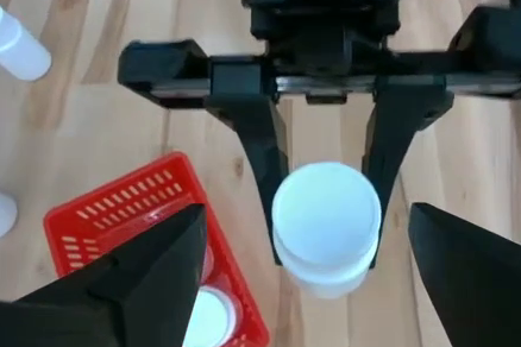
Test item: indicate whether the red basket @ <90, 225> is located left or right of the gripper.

left

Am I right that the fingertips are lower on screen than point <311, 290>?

no

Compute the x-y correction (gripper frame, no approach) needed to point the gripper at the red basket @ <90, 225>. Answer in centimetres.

left by 16.4 / down by 10.3

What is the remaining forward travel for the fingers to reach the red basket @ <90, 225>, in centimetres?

17.6

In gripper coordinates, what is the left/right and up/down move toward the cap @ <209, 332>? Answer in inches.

left by 2.1 / down by 5.0

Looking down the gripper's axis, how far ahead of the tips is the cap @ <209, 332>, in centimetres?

8.8

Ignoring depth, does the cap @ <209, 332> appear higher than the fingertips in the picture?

no

